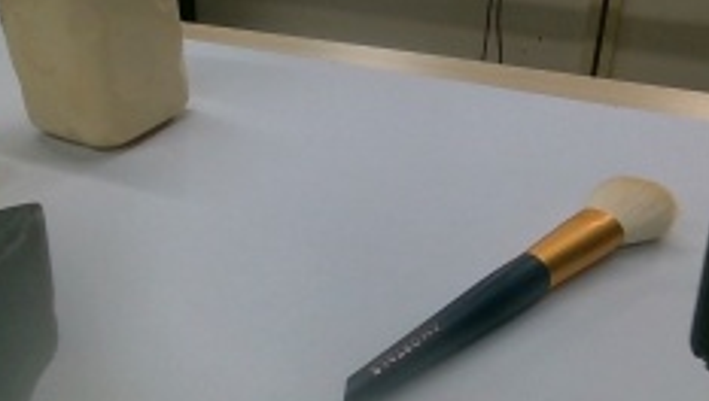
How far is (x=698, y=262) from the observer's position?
0.28 m

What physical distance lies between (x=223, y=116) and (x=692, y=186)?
0.871ft

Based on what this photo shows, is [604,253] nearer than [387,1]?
Yes

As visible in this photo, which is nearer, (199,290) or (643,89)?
(199,290)

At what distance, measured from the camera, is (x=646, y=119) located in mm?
399

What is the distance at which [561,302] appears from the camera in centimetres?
26.2

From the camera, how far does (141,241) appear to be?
29.9cm

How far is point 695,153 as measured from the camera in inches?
14.33

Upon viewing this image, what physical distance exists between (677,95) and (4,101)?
1.563 ft

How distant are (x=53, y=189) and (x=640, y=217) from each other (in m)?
0.28

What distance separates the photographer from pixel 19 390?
0.246 feet

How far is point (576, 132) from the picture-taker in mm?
389

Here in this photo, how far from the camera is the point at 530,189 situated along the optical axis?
0.34 metres

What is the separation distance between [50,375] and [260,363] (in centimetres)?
7.4

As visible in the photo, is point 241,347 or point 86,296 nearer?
point 241,347

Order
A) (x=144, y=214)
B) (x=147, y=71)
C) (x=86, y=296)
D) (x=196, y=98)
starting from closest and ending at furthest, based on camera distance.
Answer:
(x=86, y=296)
(x=144, y=214)
(x=147, y=71)
(x=196, y=98)

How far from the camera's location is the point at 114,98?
36.1 cm

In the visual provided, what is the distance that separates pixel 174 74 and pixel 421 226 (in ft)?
0.61

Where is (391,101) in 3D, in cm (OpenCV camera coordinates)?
(2.3, -6.4, 43.1)

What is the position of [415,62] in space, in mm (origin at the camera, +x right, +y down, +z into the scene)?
(50, -116, 553)

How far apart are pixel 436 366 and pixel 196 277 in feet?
0.35

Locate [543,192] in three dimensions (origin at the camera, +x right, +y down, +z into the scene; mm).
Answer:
(92, -4, 331)

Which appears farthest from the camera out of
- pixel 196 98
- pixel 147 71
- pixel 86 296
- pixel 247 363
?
pixel 196 98
